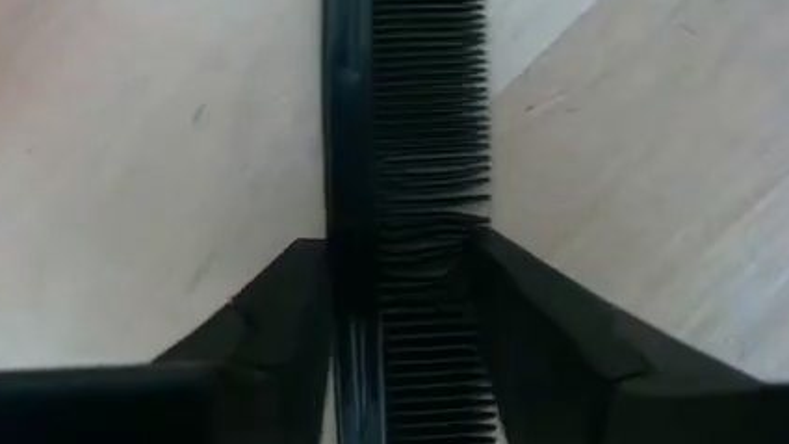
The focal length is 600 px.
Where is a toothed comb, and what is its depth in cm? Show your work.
Position in the image: (411, 28)
Edge pixels: (325, 143), (487, 139)
Span in the image = √((487 - 325)² + (143 - 139)²) = 162 px
Actual span ≈ 2.6 cm
Distance = focal length · actual span / span in the image = 600 · 2.6 / 162 = 9.6 cm
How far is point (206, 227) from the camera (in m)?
0.100
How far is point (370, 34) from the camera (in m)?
0.095
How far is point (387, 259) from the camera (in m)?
0.097
